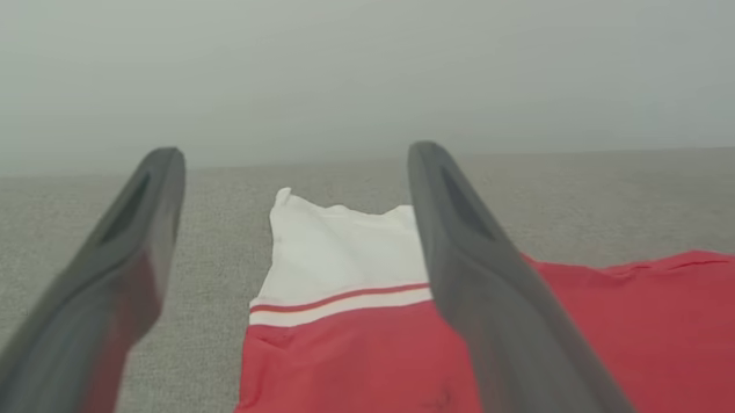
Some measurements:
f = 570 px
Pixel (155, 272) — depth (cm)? The depth is 8.4 cm.
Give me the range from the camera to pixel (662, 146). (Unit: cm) Close to 79.7 cm.
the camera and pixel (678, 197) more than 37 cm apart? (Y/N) Y.
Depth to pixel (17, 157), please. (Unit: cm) It's roughly 62.4 cm from the lens.
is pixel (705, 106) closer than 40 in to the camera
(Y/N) Y.
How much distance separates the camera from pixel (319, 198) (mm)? Roughly 446 mm.
